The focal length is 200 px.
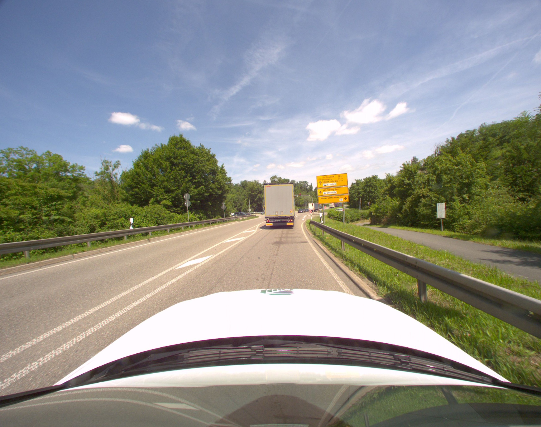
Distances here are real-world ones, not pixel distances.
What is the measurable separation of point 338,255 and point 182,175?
1991 cm

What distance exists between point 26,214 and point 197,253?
8.31 m

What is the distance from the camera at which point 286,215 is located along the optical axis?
55.8 feet

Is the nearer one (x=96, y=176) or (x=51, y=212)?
(x=51, y=212)

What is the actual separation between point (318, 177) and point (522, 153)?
34.2 meters

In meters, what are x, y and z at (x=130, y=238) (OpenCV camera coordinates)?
(-8.09, 1.46, 11.39)

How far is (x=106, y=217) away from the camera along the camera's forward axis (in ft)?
37.2

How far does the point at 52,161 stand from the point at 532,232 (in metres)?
39.5

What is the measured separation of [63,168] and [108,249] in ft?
82.3

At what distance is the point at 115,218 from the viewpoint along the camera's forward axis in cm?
1172

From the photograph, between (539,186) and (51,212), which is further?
(51,212)

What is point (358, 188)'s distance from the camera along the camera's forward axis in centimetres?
7833

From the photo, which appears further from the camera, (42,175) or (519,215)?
(42,175)

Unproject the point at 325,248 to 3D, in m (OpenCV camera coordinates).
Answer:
(1.98, 1.38, 7.79)

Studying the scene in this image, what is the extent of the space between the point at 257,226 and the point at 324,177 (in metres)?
8.58

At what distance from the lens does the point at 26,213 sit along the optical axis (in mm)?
9065

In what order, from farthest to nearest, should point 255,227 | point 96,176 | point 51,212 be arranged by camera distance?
point 96,176
point 255,227
point 51,212

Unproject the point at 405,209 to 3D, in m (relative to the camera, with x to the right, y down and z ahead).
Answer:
(12.13, -0.28, 18.69)

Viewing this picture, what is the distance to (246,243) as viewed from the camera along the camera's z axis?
10056mm

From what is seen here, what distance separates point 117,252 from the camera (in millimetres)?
8233

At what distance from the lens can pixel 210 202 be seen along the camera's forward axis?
28499mm

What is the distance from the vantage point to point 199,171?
998 inches

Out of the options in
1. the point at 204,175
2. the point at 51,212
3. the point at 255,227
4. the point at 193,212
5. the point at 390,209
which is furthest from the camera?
the point at 204,175
